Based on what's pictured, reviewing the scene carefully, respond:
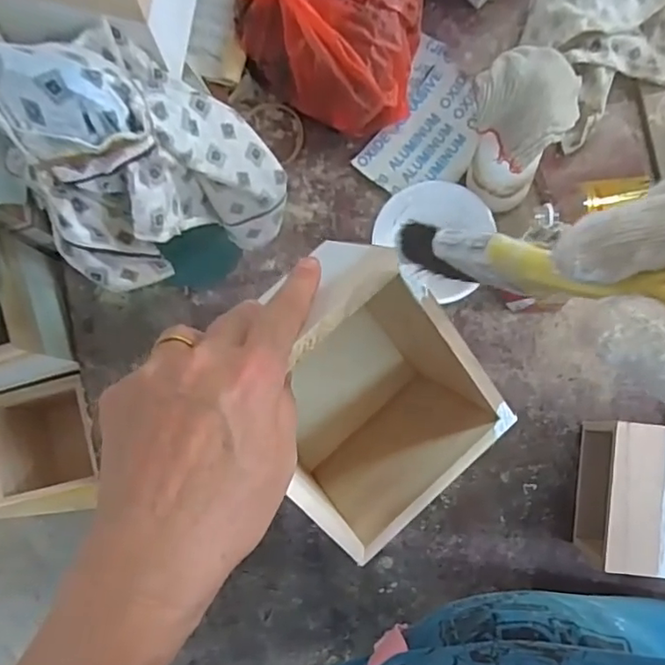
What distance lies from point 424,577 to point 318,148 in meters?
0.452

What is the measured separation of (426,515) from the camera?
0.563 meters

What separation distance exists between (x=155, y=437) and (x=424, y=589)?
0.410m

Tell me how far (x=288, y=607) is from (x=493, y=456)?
26.0cm

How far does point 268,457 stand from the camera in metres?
0.245

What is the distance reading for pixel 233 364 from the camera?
24.7cm

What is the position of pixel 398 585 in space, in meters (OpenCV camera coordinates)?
(0.066, 0.256, 0.551)

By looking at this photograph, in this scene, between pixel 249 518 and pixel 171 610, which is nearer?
pixel 171 610

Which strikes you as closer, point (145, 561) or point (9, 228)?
point (145, 561)

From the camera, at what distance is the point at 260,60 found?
0.615 metres

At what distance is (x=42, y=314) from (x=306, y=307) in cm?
41.2

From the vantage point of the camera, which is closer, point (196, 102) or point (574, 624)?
point (574, 624)

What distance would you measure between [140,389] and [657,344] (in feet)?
0.638

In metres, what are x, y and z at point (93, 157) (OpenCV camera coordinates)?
(-0.144, -0.103, 0.390)

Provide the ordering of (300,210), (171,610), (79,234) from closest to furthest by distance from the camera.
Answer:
(171,610) < (79,234) < (300,210)

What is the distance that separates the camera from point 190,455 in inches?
9.19

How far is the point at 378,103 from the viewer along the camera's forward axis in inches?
22.84

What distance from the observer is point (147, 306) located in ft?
2.082

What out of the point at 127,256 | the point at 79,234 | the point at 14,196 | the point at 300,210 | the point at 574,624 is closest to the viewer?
the point at 574,624

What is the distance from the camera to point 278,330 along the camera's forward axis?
26.6cm

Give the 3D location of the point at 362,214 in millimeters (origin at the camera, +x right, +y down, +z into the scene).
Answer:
(33, -116, 624)

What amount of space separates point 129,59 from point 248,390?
1.082 feet

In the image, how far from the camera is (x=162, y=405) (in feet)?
0.799
